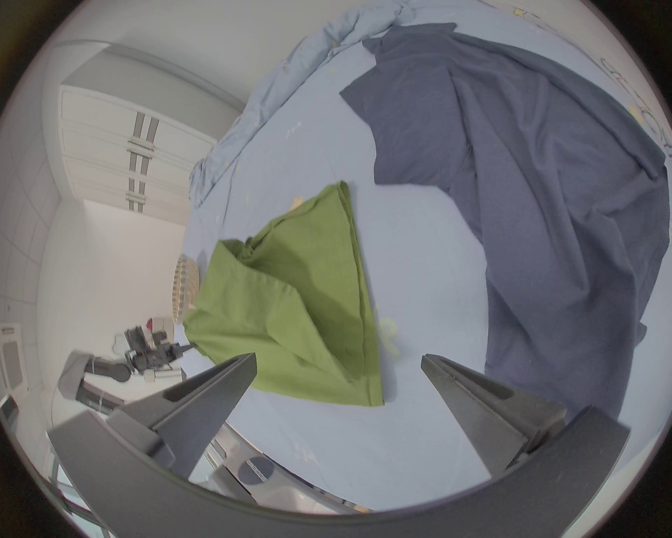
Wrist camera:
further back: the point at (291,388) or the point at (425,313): The point at (291,388)
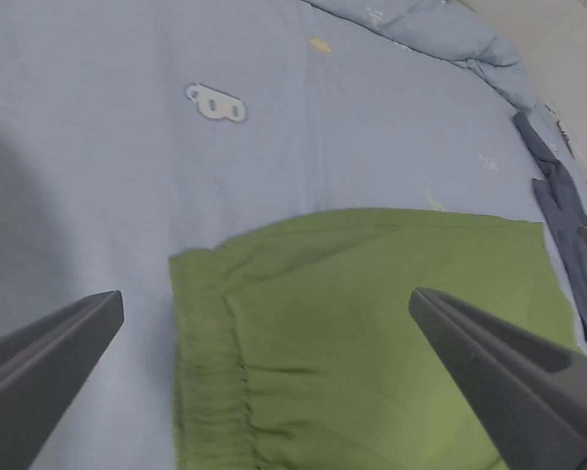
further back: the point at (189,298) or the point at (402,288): The point at (402,288)
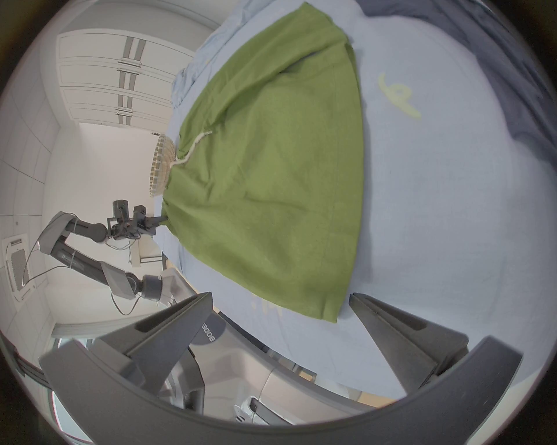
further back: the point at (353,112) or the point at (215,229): The point at (215,229)
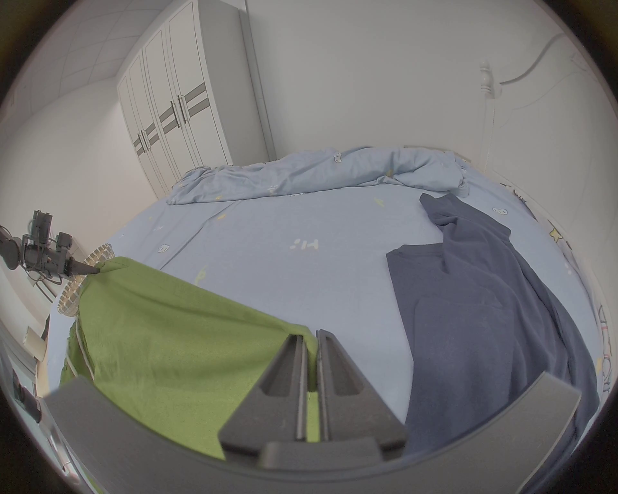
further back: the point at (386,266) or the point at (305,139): The point at (305,139)
